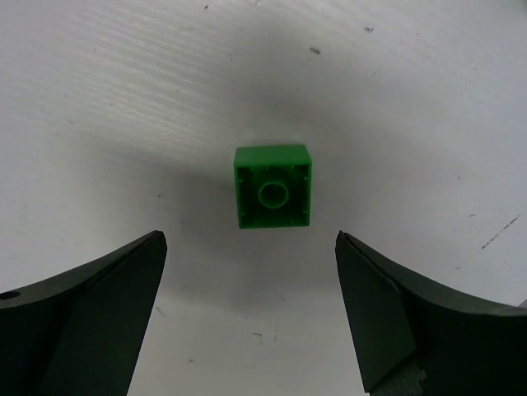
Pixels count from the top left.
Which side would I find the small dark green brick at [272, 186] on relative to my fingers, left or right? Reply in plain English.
Relative to the end effector, the small dark green brick at [272, 186] falls on the right.
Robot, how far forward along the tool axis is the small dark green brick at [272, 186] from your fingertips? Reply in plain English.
Counting only the direction the gripper points, the small dark green brick at [272, 186] is ahead of the jaw tips by 1.2 centimetres.
